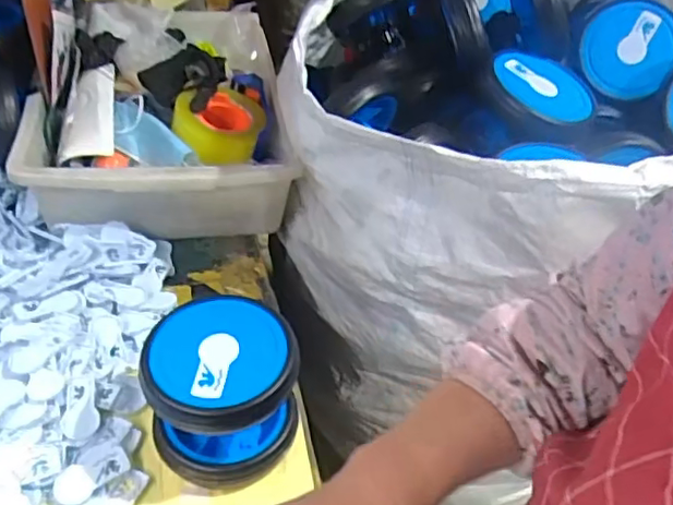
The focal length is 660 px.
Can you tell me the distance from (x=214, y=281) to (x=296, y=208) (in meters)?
0.166

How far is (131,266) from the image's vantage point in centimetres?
77.2

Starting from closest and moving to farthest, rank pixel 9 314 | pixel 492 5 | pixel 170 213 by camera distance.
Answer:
pixel 9 314, pixel 170 213, pixel 492 5

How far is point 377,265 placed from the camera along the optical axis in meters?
0.737

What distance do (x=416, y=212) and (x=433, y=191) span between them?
3.1 centimetres

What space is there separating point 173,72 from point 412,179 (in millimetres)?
392

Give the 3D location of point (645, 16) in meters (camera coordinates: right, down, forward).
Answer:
(0.367, -0.280, 0.782)

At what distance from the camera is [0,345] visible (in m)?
0.661

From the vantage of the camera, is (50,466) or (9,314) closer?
(50,466)

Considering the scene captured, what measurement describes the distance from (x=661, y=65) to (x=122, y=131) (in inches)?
26.57

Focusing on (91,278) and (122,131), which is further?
(122,131)

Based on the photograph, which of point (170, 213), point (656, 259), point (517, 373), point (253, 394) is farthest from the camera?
point (170, 213)

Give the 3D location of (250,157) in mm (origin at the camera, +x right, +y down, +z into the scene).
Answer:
(-111, -123, 850)

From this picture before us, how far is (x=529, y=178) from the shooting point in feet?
1.857

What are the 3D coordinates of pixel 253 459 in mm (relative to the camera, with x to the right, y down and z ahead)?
(-74, 185, 592)

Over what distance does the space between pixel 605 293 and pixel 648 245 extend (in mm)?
50

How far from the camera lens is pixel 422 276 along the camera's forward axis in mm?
691

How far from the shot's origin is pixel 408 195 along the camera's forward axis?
66.0 cm

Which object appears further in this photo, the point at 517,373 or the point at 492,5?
the point at 492,5

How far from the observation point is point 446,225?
2.136ft

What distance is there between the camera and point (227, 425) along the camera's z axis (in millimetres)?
527

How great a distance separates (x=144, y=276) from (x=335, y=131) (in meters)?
0.300

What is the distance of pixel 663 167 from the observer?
1.894 feet
